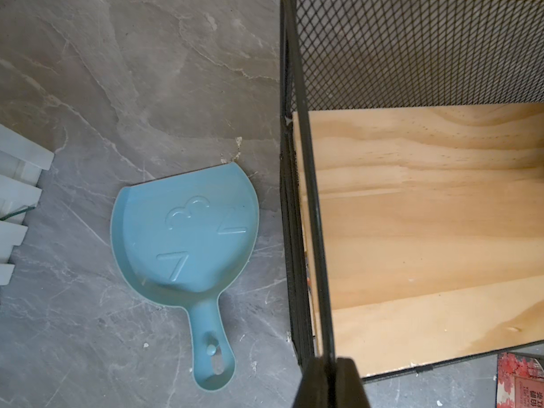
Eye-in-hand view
blue dustpan pixel ... (182, 230)
depth to point (519, 255) ... 158 millimeters
depth to point (515, 246) ... 160 millimeters
